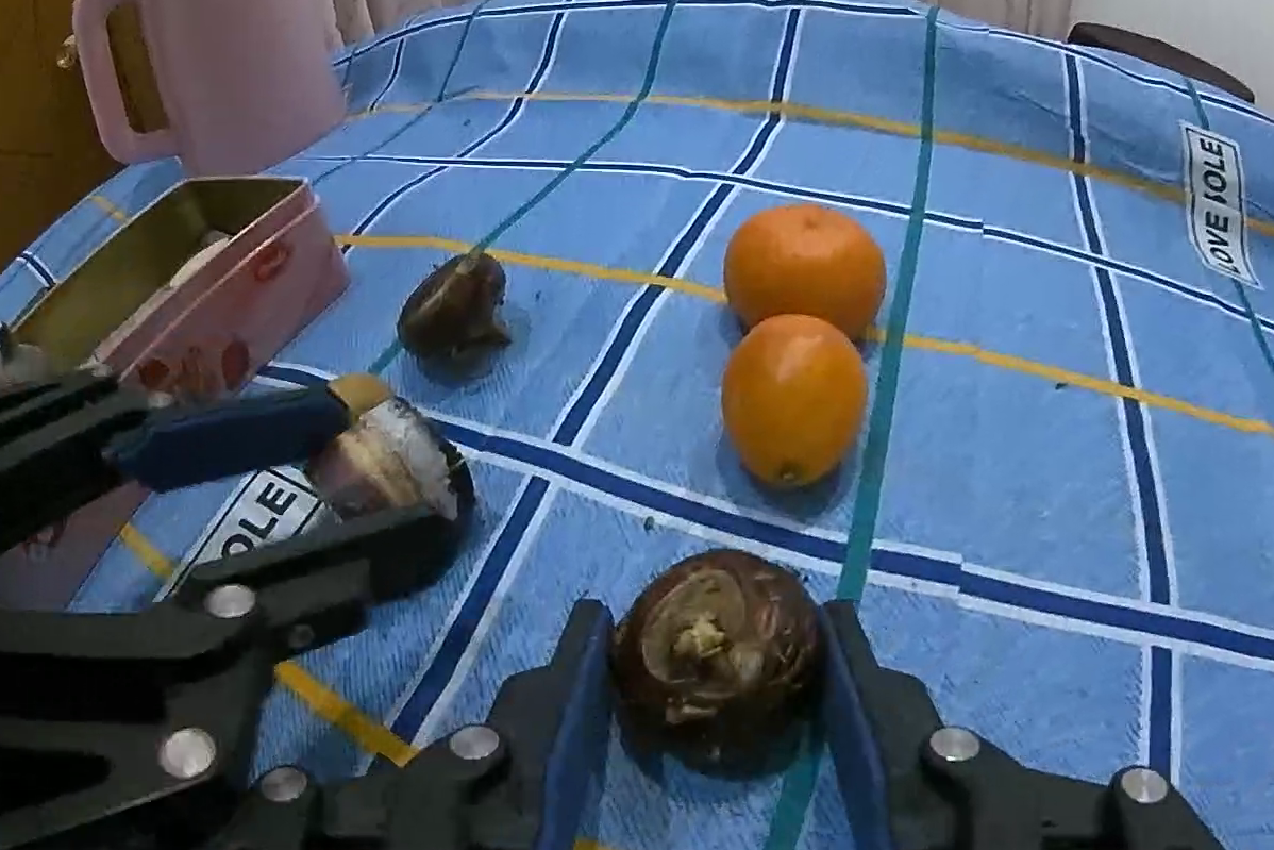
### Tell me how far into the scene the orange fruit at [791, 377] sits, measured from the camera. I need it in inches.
It's about 5.6 inches away.

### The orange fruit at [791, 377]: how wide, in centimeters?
3.3 centimeters, roughly.

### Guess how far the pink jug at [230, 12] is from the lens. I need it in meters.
Roughly 0.271 meters from the viewpoint.

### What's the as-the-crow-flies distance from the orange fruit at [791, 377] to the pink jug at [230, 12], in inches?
approx 17.9 inches

